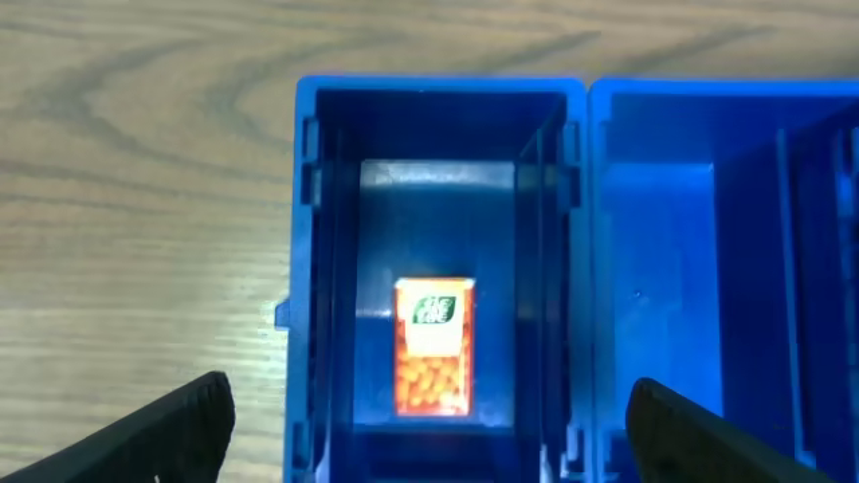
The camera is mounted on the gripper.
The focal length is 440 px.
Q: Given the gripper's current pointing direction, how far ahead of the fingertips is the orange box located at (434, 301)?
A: 9.1 centimeters
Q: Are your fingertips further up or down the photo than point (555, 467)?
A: up
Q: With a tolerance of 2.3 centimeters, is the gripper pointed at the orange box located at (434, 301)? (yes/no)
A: no
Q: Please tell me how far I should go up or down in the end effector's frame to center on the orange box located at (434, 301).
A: 3.5 centimeters down
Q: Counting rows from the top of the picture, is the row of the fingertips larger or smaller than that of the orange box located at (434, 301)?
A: larger
